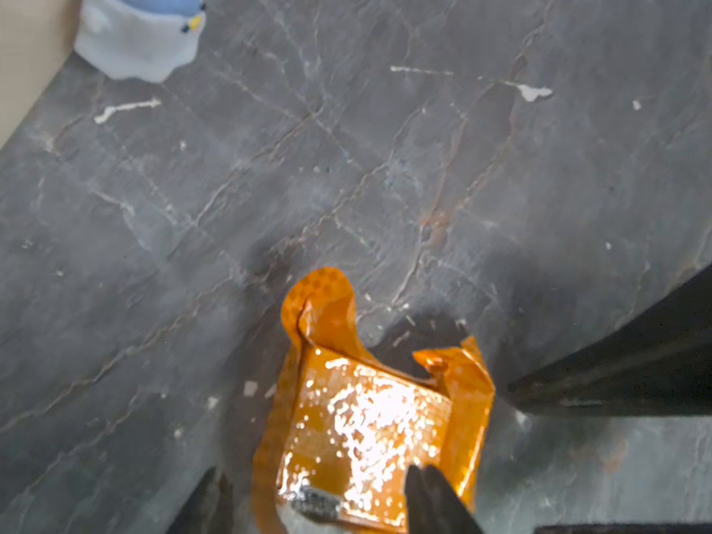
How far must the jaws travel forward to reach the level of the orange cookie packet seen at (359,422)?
Approximately 0.015 metres.
